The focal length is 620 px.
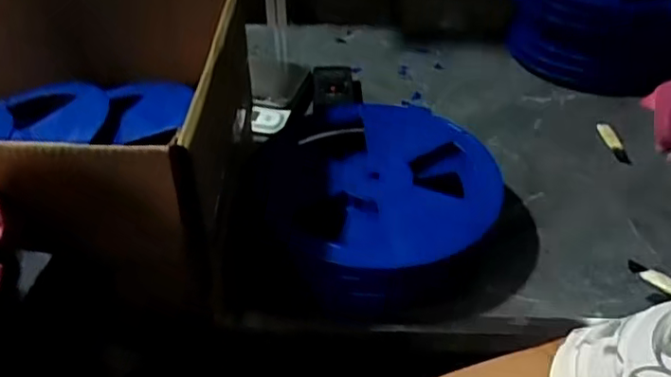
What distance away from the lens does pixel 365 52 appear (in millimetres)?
1261

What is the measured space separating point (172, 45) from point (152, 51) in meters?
0.04

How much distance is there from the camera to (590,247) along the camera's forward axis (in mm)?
823

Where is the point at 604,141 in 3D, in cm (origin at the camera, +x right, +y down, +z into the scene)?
(43.8, -7.7, 100.9)

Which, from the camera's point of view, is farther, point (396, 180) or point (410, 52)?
point (410, 52)

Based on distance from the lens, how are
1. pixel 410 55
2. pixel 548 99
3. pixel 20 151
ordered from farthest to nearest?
pixel 410 55, pixel 548 99, pixel 20 151

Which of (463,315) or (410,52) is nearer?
(463,315)

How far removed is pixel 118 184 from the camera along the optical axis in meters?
0.56

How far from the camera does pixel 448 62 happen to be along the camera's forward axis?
1.19m

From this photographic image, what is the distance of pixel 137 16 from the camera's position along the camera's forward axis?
86.3cm

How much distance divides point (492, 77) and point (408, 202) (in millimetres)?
445

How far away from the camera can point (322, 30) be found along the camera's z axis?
51.35 inches

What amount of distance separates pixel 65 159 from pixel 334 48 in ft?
2.69

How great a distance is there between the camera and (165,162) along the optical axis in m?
0.55

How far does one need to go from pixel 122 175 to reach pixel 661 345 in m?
0.45

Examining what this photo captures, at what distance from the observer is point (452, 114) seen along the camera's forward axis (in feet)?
3.60

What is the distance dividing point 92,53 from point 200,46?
16.8 cm

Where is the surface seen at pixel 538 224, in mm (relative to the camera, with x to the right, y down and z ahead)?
(278, 50, 847)

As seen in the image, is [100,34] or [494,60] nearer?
[100,34]

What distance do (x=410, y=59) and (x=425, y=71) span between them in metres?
0.05

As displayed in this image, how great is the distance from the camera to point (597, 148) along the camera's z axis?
100.1 centimetres

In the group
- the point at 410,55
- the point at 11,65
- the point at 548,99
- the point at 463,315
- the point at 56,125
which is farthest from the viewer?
the point at 410,55

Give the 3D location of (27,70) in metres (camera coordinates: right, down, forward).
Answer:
(-0.471, -0.180, 0.944)
